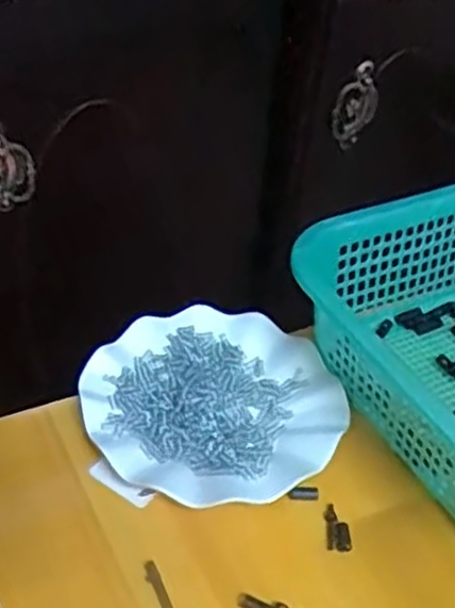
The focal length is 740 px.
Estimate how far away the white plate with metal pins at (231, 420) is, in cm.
53.8
